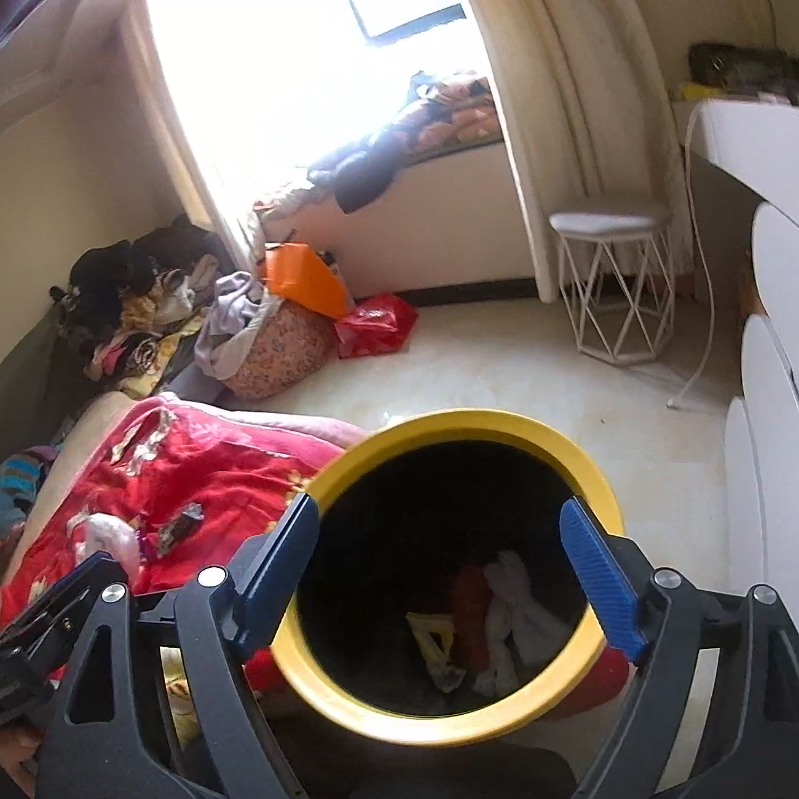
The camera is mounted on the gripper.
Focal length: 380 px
0.2 meters of clearance, enough for the red bag seen at <379, 326>?
(A) Yes
(B) No
(B)

please estimate depth for the orange bag seen at <297, 273>
(A) 1.43 meters
(B) 2.80 meters
(C) 0.74 meters
(A)

